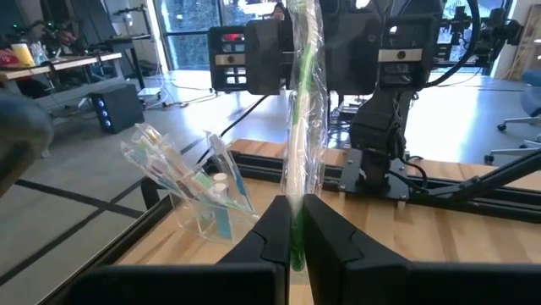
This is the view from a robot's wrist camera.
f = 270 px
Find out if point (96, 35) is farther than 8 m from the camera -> no
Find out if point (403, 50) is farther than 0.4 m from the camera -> no
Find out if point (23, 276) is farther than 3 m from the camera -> no
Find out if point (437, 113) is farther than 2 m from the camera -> yes
